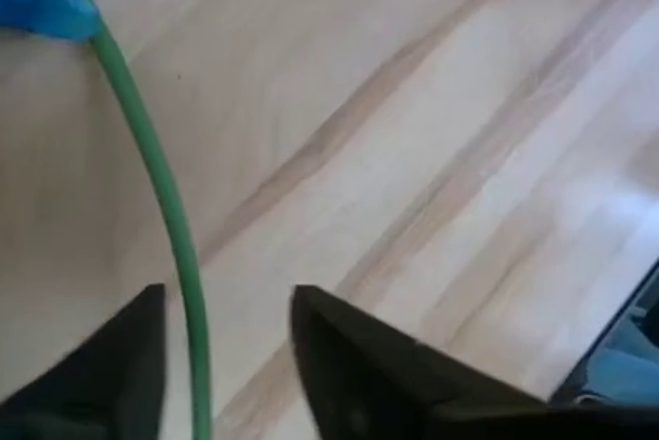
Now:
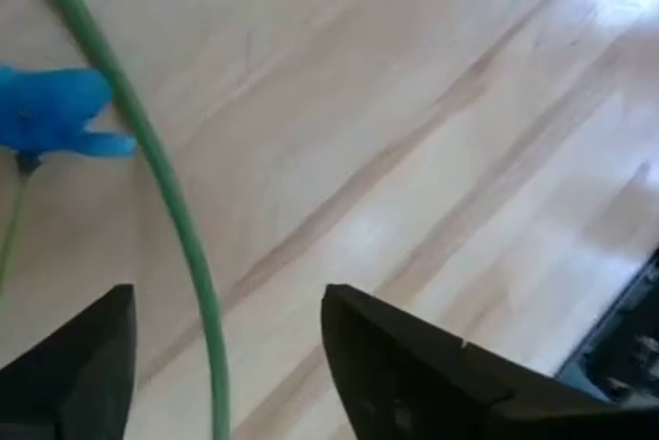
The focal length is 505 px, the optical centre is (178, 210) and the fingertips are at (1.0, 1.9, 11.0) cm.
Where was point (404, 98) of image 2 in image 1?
out of view
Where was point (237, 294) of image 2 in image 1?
[231, 228]
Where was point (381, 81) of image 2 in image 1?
out of view
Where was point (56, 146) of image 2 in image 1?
out of view
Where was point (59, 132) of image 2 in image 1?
out of view
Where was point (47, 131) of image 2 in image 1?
out of view
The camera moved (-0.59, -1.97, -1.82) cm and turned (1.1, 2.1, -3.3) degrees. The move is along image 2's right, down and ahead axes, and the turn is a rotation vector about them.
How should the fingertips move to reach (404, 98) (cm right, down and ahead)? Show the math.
Match in image 1: out of view, so can't triangulate
Depth ≈ 16.2 cm
Right of the camera = (x - centre x) * depth / focal length = (404 - 178) * 16.2 / 505 = 7.2 cm
Down from the camera = (y - centre y) * depth / focal length = (98 - 210) * 16.2 / 505 = -3.6 cm
From the fingertips = (right, down, depth) - fingertips = (7.2, -3.6, 16.2) - (1.0, 1.9, 11.0) = (6.2, -5.5, 5.2) cm
Would the fingertips close on that exact spot? no
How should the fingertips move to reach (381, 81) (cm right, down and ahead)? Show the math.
Match in image 1: out of view, so can't triangulate
Depth ≈ 15.5 cm
Right of the camera = (x - centre x) * depth / focal length = (381 - 178) * 15.5 / 505 = 6.2 cm
Down from the camera = (y - centre y) * depth / focal length = (81 - 210) * 15.5 / 505 = -4.0 cm
From the fingertips = (right, down, depth) - fingertips = (6.2, -4.0, 15.5) - (1.0, 1.9, 11.0) = (5.2, -5.9, 4.5) cm
Would the fingertips close on that exact spot? no
